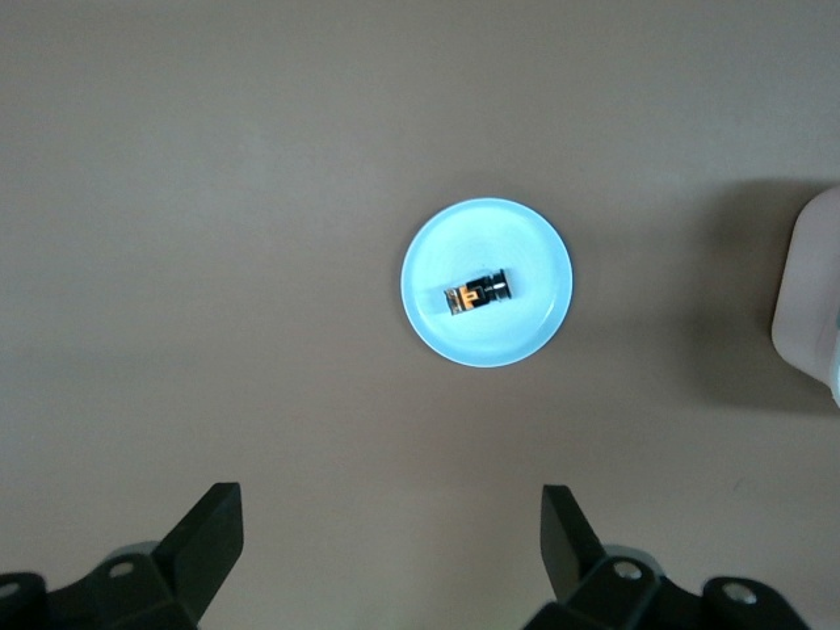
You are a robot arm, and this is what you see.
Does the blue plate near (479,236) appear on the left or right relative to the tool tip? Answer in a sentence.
To bring the tool in line with the blue plate near (479,236), nudge it right.
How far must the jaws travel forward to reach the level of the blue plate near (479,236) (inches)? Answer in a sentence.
Along the gripper's pointing direction, the blue plate near (479,236) lies ahead of the fingertips by 16.0in.
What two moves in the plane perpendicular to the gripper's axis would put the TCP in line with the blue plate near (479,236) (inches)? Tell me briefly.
You'd move 2.8in to the right and 4.7in up.
